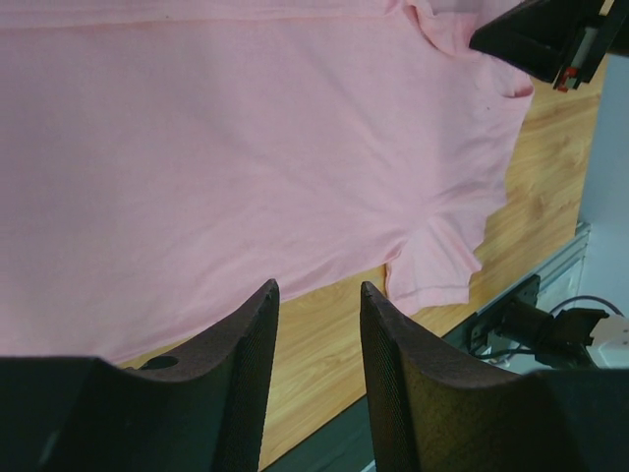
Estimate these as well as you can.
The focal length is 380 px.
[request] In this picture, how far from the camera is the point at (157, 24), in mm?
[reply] Maybe 219mm.
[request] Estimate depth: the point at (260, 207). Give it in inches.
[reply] 11.7in or so.
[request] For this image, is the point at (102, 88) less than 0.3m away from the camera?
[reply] yes
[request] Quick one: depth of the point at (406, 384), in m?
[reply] 0.069m from the camera.
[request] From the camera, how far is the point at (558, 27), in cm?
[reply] Approximately 27.7cm.
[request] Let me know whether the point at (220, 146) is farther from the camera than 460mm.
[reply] no
